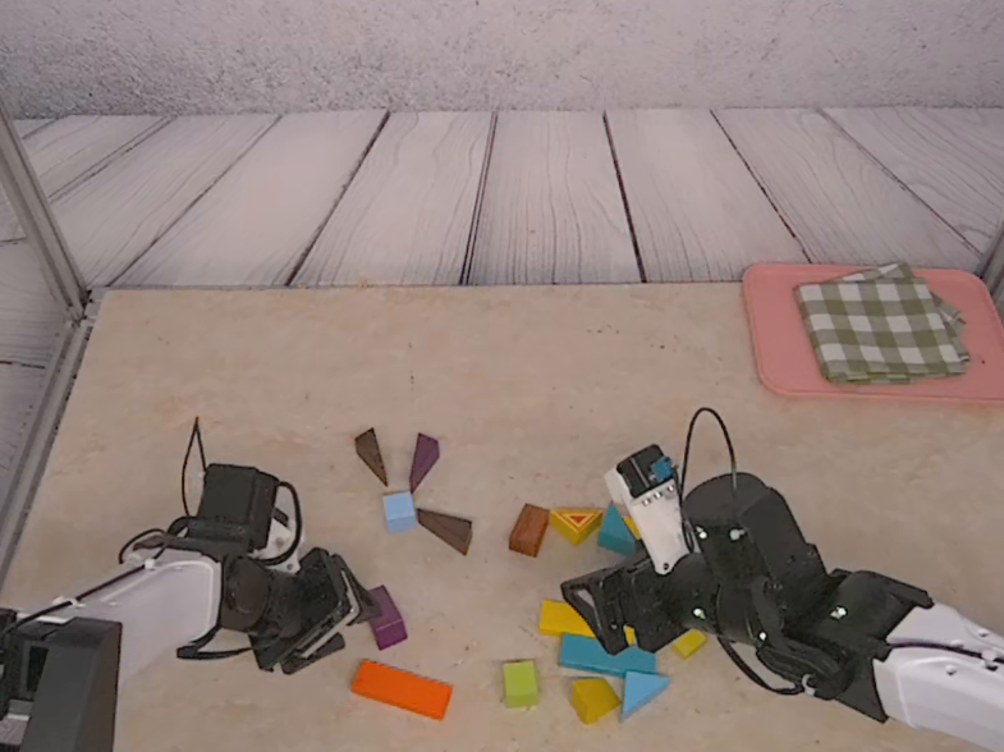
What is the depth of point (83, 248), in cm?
122.7
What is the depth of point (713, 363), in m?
1.159
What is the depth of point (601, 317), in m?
1.215
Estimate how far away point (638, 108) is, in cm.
108.4
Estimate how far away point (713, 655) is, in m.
0.924
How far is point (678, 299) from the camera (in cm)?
123.4
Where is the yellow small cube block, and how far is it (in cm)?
(594, 700), 87.4 cm
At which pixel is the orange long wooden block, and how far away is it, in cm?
(383, 684), 91.3 cm
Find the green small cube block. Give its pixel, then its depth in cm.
(521, 682), 88.0 cm
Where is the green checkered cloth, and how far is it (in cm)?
(876, 324), 118.0 cm
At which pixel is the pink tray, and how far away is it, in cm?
(778, 325), 119.9 cm
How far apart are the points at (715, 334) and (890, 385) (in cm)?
20.9
